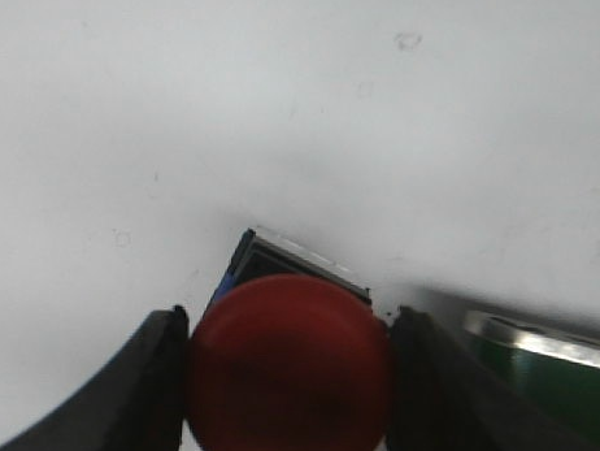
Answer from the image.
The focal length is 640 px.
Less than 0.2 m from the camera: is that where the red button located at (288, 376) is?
Yes
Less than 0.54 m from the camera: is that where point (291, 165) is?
Yes
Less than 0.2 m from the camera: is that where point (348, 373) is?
Yes
